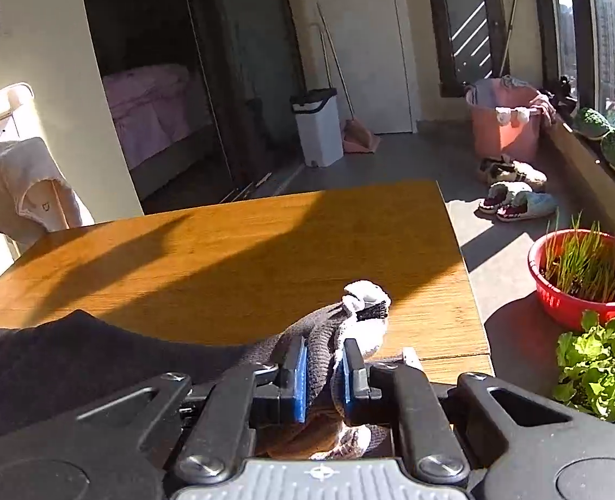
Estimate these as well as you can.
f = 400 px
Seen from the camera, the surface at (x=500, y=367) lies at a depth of 81 centimeters.
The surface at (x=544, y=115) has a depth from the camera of 164 centimeters.
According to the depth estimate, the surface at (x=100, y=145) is 98 centimeters from the camera.
